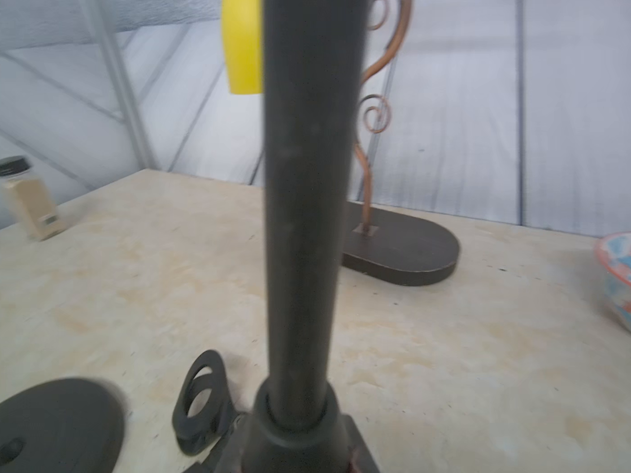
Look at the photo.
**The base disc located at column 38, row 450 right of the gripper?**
No

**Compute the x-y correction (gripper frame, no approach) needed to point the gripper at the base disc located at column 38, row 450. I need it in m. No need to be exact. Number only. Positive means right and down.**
-0.16, 0.10

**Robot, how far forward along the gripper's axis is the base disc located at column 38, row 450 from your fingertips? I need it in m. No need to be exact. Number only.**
0.05

